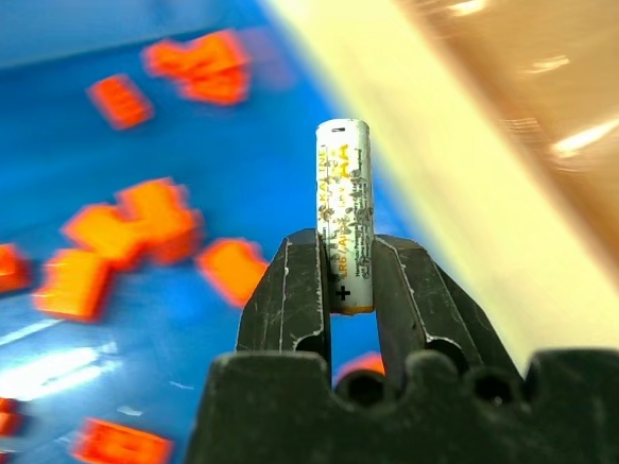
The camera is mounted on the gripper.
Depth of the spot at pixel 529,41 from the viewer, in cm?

33.6 cm.

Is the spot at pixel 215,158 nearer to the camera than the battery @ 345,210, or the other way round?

That's the battery @ 345,210.

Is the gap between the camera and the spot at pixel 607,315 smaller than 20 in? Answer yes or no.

yes

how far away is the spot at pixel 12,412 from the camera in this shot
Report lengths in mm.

177 mm from the camera.

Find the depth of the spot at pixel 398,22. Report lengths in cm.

About 32.6 cm from the camera.

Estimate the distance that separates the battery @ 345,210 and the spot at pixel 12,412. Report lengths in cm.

That's roughly 17.4 cm.

